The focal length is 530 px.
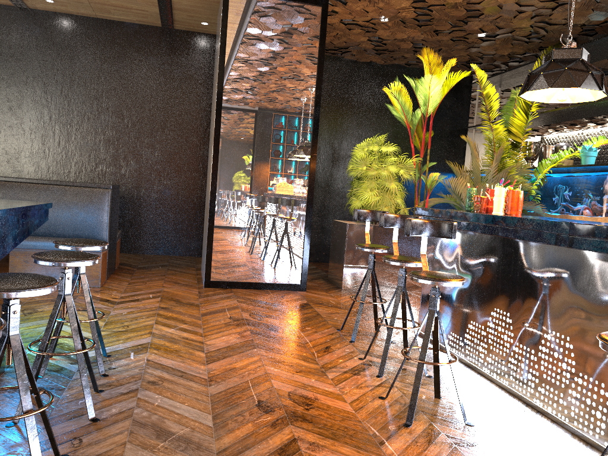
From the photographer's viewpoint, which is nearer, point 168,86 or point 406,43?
point 406,43

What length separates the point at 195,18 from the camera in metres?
7.97

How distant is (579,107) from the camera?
703cm

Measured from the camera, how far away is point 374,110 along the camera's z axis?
944cm

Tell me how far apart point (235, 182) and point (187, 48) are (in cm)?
356

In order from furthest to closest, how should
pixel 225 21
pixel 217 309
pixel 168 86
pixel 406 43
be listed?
pixel 168 86 > pixel 406 43 > pixel 225 21 > pixel 217 309

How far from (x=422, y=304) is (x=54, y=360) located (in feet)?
10.00

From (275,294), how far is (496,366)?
9.99 ft

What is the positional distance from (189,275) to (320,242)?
3.03 m

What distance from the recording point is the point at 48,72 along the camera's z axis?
325 inches

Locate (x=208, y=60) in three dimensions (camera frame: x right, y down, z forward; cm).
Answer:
(-159, -279, 875)

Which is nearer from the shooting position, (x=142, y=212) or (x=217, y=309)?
(x=217, y=309)

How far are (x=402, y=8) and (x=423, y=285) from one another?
3783 millimetres

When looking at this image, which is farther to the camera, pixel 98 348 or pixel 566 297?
pixel 98 348

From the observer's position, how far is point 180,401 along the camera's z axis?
2.95 m

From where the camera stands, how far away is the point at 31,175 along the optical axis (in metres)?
8.31

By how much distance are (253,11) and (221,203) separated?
2.28 metres

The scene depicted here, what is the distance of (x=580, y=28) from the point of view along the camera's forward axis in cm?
689

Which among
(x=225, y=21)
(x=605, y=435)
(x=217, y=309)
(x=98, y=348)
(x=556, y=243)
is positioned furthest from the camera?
(x=225, y=21)

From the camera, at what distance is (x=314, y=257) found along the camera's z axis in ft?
30.9

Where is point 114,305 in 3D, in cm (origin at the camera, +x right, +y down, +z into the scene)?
(-182, 74, 506)

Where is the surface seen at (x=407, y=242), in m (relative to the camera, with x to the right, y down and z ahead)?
(1.38, 0.19, 7.05)

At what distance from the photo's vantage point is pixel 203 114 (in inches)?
346
